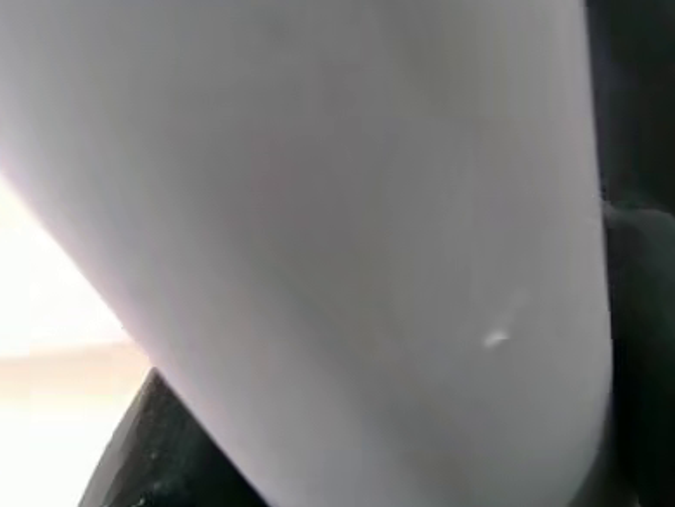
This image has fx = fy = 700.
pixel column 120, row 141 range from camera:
5cm
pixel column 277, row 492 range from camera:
6cm
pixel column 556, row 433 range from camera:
6cm
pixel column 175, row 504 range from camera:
6cm
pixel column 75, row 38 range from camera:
5cm
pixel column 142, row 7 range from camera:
4cm
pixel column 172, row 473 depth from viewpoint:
6cm
